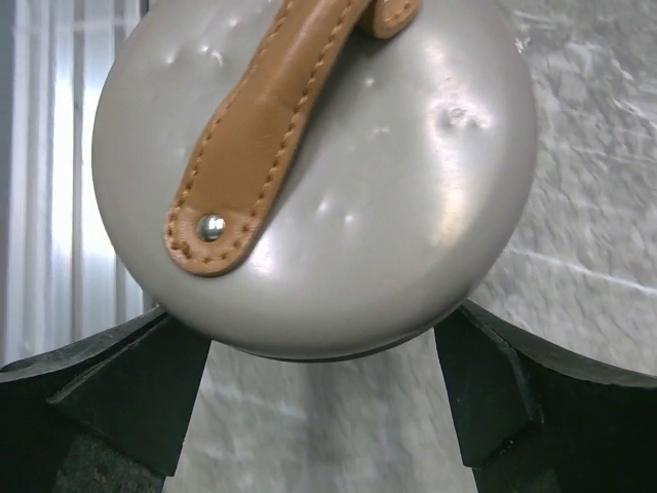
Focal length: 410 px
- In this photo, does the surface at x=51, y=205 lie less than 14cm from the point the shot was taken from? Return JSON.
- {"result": false}
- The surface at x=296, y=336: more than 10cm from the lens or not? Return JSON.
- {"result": false}
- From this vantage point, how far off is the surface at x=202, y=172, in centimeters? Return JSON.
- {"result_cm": 7.8}
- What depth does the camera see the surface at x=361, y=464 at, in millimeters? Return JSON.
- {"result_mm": 229}
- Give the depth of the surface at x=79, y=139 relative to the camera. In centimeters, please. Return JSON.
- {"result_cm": 26.9}
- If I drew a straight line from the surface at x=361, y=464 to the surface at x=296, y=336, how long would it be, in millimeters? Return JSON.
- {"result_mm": 187}
